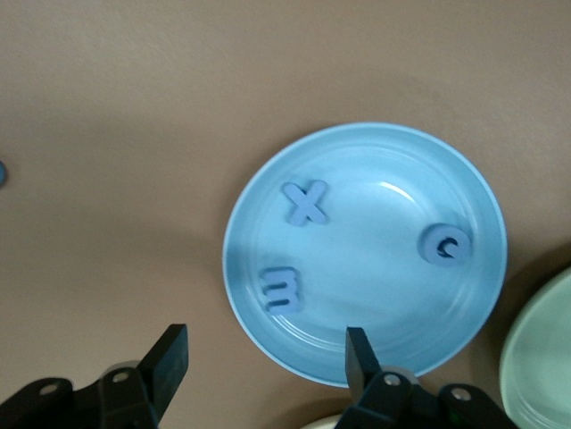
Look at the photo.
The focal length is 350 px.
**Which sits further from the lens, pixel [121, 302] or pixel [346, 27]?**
I think pixel [121, 302].

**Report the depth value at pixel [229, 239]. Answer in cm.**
Around 23.9 cm.

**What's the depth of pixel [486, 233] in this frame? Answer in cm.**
Around 23.9 cm.

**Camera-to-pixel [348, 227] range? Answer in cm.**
Looks like 25.8 cm.

